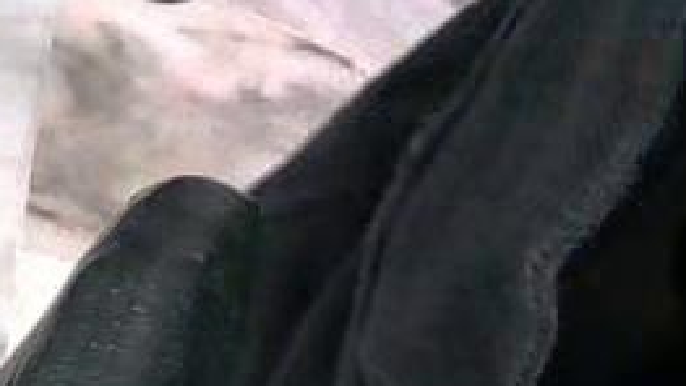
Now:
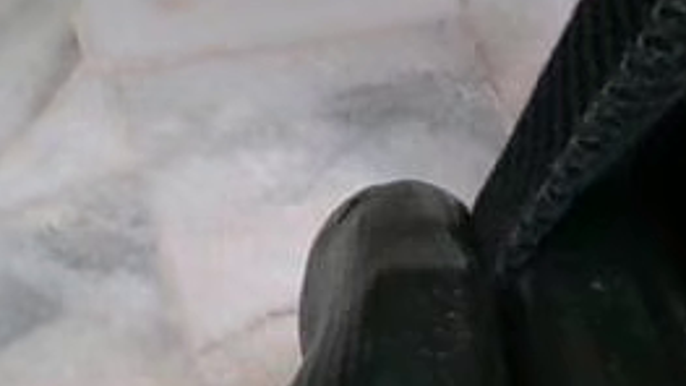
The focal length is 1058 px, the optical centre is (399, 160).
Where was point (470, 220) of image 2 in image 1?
on the gripper
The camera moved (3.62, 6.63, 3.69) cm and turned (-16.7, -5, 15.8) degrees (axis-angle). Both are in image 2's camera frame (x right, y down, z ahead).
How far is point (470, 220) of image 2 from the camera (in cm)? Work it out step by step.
Match in image 1: it moves with the camera, so can't triangulate
Estimated depth ≈ 8.0 cm
